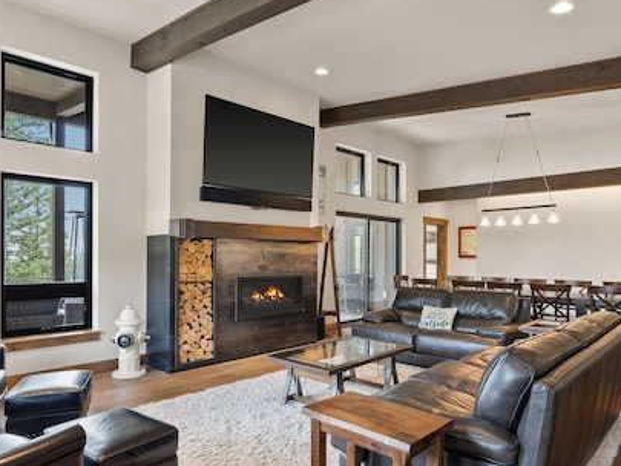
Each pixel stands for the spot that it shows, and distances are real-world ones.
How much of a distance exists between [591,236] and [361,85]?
5.00 meters

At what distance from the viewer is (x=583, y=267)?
318 inches

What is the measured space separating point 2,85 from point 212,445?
12.2ft

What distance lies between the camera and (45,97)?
15.4 ft

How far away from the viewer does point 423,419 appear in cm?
186

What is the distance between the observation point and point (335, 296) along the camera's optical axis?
7.21 meters

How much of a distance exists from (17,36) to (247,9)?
2.25 m

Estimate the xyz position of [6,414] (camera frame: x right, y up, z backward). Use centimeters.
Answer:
(-182, -109, -273)

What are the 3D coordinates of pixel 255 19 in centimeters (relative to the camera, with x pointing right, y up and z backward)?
(-46, 176, -394)

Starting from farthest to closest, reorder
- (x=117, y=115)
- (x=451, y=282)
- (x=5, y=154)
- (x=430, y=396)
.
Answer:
(x=451, y=282) → (x=117, y=115) → (x=5, y=154) → (x=430, y=396)

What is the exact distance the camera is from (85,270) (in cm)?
485

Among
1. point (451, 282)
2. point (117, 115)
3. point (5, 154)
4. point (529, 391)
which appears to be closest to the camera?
point (529, 391)

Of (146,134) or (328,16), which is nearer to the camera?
(328,16)

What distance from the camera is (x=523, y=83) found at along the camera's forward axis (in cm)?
550

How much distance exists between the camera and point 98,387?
14.1 feet

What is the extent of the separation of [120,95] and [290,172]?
2.22m

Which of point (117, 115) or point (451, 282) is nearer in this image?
point (117, 115)

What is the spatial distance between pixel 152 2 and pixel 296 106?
247 centimetres

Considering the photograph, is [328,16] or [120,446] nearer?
[120,446]

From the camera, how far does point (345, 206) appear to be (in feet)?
25.8

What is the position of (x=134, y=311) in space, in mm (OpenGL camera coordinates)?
(-1837, -829, -4816)

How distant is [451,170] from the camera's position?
9157 mm

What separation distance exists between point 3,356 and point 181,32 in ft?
10.5
